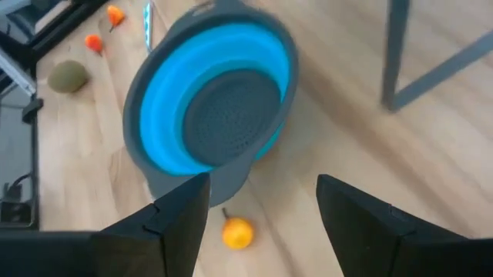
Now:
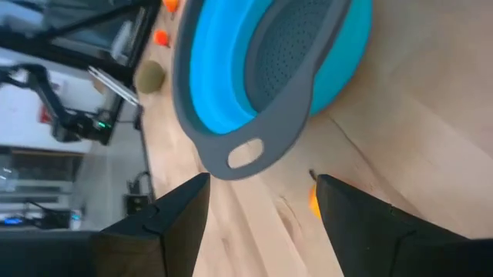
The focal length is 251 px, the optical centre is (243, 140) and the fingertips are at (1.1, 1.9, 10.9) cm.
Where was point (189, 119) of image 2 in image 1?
[138, 149]
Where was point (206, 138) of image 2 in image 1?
[157, 172]
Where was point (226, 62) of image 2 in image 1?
[174, 106]
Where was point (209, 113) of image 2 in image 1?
[153, 146]
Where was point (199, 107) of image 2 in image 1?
[145, 138]
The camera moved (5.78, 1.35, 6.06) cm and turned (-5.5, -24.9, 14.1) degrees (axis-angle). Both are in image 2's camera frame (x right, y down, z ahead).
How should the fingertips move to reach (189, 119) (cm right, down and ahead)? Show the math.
In image 1: (138, 149)
Lens distortion: small
With the camera's turn undone = (138, 149) rotated by (5.5, 24.9, -14.1) degrees = (254, 135)
Parallax in x = 254 - 189 = 65 px
Pixels from centre = 254 - 243 = 11 px
Depth = (focal length × move right - pixels from centre × move ahead) / parallax = (251 × 5.78 - 11 × 6.06) / 65 = (1450.78 - 66.66) / 65 = 1384.12 / 65 = 21.3 cm
Right of the camera = (x - centre x) × depth / focal length = (189 - 243) × 21.3 / 251 = -4.6 cm
Down from the camera = (y - centre y) × depth / focal length = (119 - 140) × 21.3 / 251 = -1.8 cm
Offset = (right, down, depth) - fingertips = (-4.6, -1.8, 21.3) - (1.1, 1.9, 10.9) = (-5.7, -3.7, 10.4) cm
Between the fingers? no
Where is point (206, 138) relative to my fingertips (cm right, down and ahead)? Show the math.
In image 1: (157, 172)
Lens distortion: small
With the camera's turn undone = (157, 172) rotated by (5.5, 24.9, -14.1) degrees = (275, 153)
Parallax in x = 275 - 206 = 69 px
Pixels from centre = 275 - 243 = 32 px
Depth = (focal length × move right - pixels from centre × move ahead) / parallax = (251 × 5.78 - 32 × 6.06) / 69 = (1450.78 - 193.92) / 69 = 1256.86 / 69 = 18.2 cm
Right of the camera = (x - centre x) × depth / focal length = (206 - 243) × 18.2 / 251 = -2.7 cm
Down from the camera = (y - centre y) × depth / focal length = (138 - 140) × 18.2 / 251 = -0.1 cm
Offset = (right, down, depth) - fingertips = (-2.7, -0.1, 18.2) - (1.1, 1.9, 10.9) = (-3.8, -2.0, 7.3) cm
Between the fingers? no
